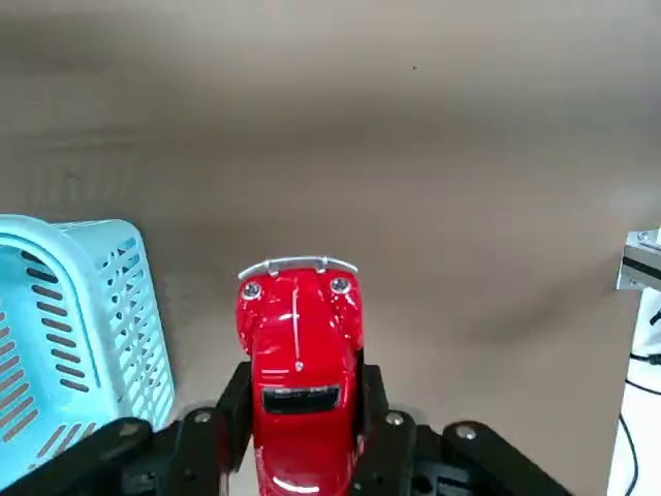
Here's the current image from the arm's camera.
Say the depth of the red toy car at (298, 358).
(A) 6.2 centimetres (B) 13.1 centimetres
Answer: B
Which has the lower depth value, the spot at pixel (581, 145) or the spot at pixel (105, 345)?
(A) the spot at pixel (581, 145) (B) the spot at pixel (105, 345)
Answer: B
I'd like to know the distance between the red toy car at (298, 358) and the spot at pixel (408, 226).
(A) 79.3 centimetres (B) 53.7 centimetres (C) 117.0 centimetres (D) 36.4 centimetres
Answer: D
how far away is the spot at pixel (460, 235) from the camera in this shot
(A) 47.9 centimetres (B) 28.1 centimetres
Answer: A
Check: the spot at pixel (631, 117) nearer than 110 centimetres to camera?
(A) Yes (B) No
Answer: A
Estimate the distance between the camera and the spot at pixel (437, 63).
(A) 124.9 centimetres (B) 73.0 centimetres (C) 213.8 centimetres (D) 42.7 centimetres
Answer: D
